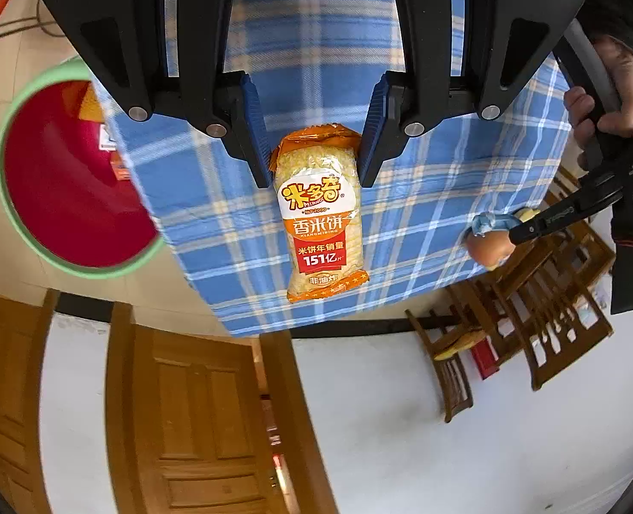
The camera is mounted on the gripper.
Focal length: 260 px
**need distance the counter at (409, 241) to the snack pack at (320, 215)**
Around 233 mm.

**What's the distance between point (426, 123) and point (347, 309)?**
368 mm or so.

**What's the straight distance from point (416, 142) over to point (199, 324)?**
I get 1460 mm.

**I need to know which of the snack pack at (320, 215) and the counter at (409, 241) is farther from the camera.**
The counter, by depth.

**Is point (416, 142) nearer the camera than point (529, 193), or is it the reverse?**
Point (416, 142) sits closer.

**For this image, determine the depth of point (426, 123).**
Depth: 68 mm.

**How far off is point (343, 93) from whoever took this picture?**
Close to 166 mm.

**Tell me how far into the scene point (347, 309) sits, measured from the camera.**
Its depth is about 414 mm.

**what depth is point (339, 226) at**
I'd say 123 mm.

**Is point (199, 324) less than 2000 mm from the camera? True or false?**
True

